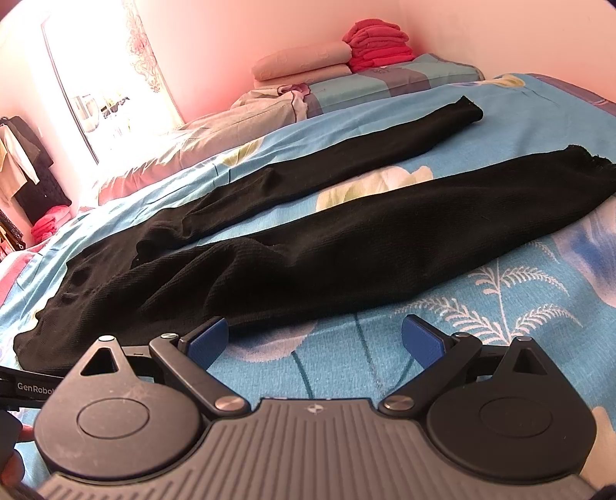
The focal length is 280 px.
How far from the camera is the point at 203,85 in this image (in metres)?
1.30

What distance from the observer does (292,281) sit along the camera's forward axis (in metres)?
0.18

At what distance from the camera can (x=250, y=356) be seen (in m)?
0.16

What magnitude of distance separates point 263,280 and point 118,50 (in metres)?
1.94

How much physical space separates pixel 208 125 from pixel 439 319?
1123 mm

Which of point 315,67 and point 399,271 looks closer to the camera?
point 399,271

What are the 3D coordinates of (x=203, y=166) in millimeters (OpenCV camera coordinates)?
(-211, -160, 504)

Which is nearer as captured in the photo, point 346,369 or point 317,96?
point 346,369

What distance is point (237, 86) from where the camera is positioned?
1.31 metres

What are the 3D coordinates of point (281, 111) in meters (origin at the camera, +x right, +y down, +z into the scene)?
(-0.106, -0.450, 0.853)

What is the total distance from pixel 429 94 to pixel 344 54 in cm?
86.3

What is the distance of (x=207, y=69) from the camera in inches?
48.90

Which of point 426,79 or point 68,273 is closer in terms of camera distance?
point 68,273

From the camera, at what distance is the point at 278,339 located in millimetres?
166

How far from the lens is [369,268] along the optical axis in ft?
0.57

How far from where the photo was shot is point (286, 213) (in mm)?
275

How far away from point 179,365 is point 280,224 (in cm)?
18.3

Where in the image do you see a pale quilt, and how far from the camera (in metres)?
[239,119], 0.915 metres
